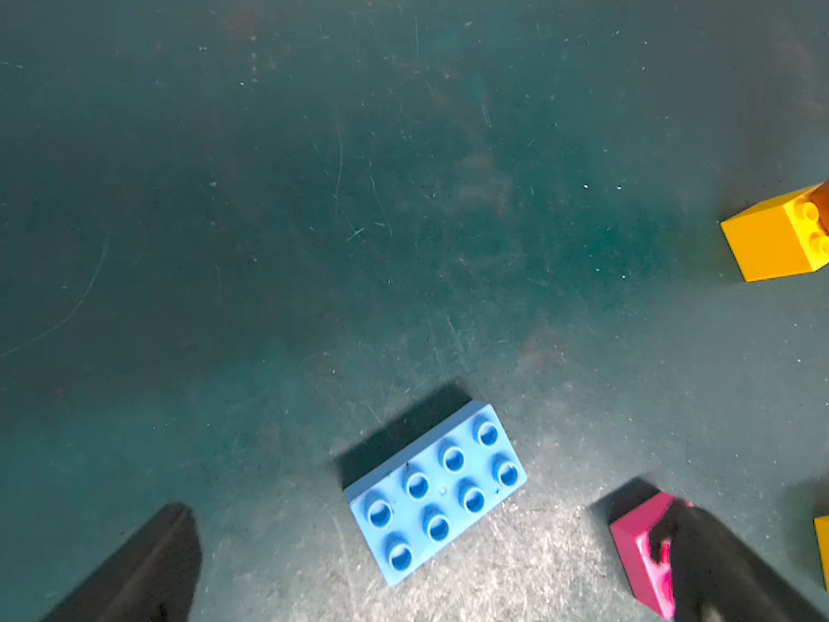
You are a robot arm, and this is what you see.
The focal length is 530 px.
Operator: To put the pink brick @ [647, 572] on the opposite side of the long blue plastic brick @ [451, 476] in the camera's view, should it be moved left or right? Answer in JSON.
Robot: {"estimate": "left"}
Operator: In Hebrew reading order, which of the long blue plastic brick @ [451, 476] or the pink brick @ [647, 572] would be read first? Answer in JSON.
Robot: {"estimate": "the pink brick"}
